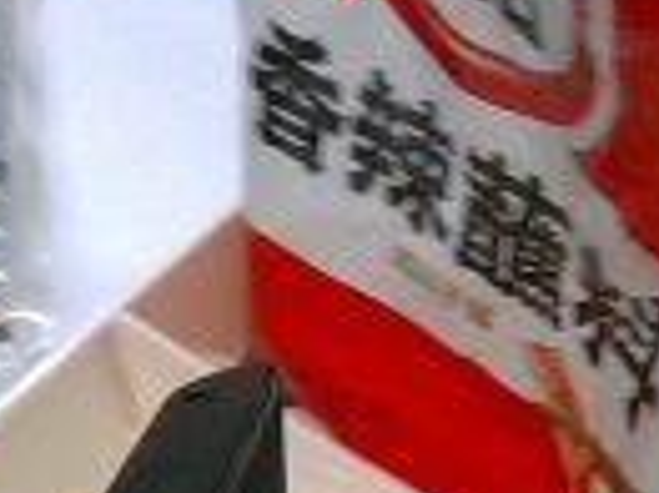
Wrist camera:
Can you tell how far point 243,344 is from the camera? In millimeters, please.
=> 274 mm
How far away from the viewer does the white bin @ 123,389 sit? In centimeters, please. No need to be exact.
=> 25 cm
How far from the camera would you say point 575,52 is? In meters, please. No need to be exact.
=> 0.15 m
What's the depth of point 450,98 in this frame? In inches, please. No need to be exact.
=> 7 in
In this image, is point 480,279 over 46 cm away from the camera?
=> no
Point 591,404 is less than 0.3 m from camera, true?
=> yes
